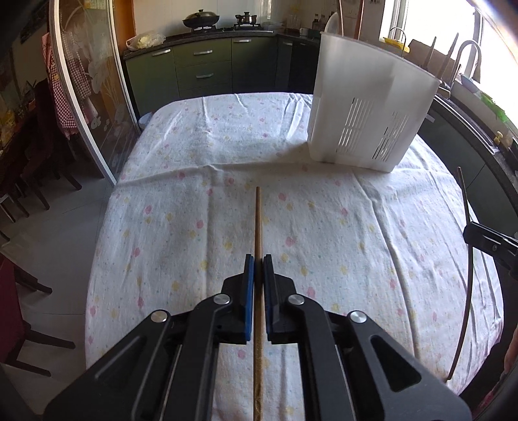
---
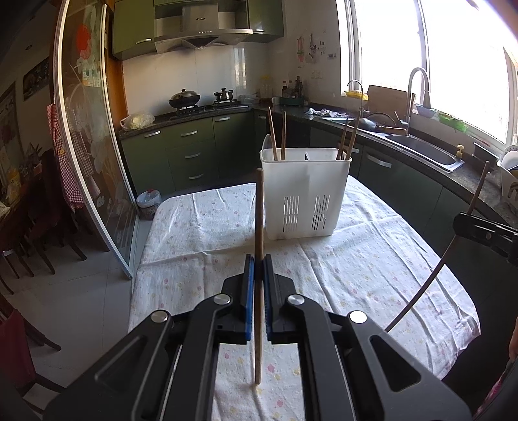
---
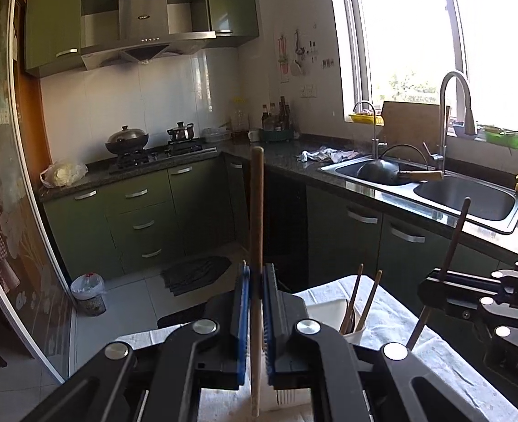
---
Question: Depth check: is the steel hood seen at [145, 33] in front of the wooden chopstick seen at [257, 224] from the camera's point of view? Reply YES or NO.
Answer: NO.

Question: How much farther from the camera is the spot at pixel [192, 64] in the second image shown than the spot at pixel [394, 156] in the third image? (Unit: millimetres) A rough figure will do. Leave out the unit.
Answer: 463

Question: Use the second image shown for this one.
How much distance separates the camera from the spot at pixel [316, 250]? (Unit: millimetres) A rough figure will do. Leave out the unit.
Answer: 339

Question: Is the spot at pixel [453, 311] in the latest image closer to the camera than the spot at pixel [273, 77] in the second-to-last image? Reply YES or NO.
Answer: YES.

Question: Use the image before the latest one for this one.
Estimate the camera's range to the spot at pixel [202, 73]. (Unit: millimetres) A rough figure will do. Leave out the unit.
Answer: 1790

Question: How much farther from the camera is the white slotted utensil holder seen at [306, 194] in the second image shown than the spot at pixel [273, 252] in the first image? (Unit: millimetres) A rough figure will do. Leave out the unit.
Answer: 146

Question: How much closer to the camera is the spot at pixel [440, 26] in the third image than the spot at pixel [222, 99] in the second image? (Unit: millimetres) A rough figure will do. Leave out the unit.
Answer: 902

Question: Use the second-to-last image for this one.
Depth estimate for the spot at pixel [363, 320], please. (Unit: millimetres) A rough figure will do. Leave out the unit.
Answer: 62

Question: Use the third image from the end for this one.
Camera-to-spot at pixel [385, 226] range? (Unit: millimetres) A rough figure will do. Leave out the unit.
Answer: 185

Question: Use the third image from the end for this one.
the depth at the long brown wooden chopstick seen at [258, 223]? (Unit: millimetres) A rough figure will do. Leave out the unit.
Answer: 143

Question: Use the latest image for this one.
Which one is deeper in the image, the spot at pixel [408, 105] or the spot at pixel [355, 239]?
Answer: spot at pixel [408, 105]

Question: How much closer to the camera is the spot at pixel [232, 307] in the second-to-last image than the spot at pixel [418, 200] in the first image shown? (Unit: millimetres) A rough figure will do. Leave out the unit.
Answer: 135

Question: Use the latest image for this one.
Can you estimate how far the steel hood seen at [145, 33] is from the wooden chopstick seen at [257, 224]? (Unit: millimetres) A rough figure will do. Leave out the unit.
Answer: 2063

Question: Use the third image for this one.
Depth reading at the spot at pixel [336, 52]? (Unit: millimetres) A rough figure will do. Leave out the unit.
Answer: 1443

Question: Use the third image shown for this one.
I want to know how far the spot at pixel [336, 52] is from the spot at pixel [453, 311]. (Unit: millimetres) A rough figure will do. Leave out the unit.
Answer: 1697

